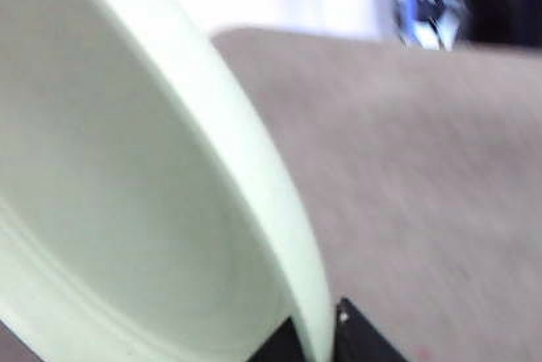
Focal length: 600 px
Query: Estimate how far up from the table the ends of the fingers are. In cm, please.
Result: 30.7
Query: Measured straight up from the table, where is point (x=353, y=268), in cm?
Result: 0.0
